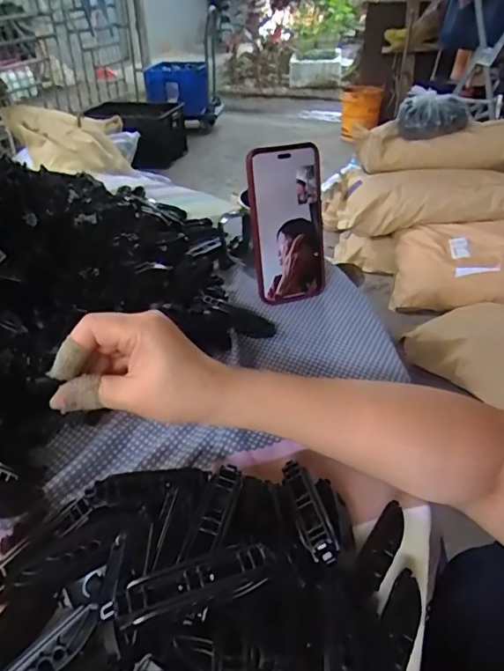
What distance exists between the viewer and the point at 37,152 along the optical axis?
2307 mm

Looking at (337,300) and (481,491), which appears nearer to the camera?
(481,491)

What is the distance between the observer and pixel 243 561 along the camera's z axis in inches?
9.66

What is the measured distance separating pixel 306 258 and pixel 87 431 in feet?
0.940

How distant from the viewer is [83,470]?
1.206ft

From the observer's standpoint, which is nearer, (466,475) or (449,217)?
(466,475)

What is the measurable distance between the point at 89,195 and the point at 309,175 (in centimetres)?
23.0

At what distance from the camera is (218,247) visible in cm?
58.0

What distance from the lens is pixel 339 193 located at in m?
2.252

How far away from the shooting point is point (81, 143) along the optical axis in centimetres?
224.9

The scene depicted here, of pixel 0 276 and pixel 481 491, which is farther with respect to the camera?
pixel 0 276

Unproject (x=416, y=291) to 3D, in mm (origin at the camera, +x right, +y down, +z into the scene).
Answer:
(658, -178, 2006)

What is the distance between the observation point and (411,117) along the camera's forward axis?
6.563 ft

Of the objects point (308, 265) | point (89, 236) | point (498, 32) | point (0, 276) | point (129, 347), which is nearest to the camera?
point (129, 347)

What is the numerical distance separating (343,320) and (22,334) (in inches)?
12.17

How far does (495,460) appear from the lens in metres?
0.329

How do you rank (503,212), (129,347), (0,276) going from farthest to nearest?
(503,212) → (0,276) → (129,347)

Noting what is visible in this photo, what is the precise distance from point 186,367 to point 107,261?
0.732ft

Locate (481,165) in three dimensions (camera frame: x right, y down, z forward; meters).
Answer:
(0.928, -0.690, 2.027)

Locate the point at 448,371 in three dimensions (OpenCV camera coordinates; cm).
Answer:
(61.5, 11.2, 157.1)

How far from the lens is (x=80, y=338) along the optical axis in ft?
1.013

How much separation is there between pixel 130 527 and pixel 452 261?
1.907 meters

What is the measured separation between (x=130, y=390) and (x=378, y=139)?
204.7cm
